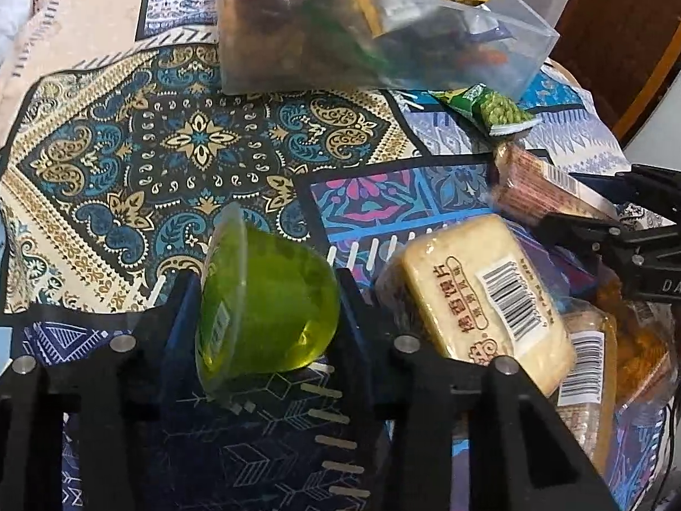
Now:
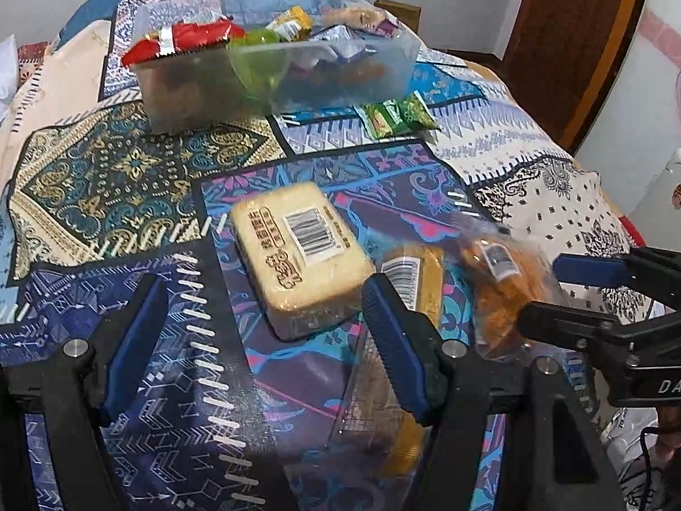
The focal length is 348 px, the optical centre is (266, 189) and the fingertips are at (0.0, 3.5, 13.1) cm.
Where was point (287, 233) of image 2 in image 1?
[489, 305]
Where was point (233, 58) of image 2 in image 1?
[368, 3]
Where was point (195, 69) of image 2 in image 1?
[307, 8]
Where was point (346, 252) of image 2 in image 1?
[552, 333]
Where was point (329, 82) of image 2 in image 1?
[445, 60]
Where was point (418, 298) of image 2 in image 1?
[602, 387]
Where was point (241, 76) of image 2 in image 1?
[365, 30]
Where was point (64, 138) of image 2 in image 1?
[85, 88]
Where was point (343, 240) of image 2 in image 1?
[547, 314]
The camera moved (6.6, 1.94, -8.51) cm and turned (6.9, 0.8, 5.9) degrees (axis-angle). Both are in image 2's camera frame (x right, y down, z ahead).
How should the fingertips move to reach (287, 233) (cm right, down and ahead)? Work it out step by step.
In image 1: (489, 305)
Lens distortion: too large to triangulate
Depth ≈ 17.4 cm
Right of the camera = (x − centre x) × depth ÷ focal length = (287 − 266) × 17.4 ÷ 348 = 1.1 cm
Down from the camera = (y − centre y) × depth ÷ focal length = (233 − 189) × 17.4 ÷ 348 = 2.2 cm
Offset = (right, down, depth) − fingertips = (1.1, 2.2, 17.4) − (0.0, 3.5, 13.1) = (1.1, -1.3, 4.3) cm
Would the fingertips close on that exact spot? no
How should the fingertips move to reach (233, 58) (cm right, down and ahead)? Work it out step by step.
In image 1: (368, 3)
Lens distortion: too large to triangulate
Depth ≈ 25.2 cm
Right of the camera ≈ -2.6 cm
Down from the camera ≈ -10.0 cm
Offset = (right, down, depth) − fingertips = (-2.6, -10.0, 25.2) − (0.0, 3.5, 13.1) = (-2.6, -13.5, 12.1) cm
Would the fingertips close on that exact spot? no
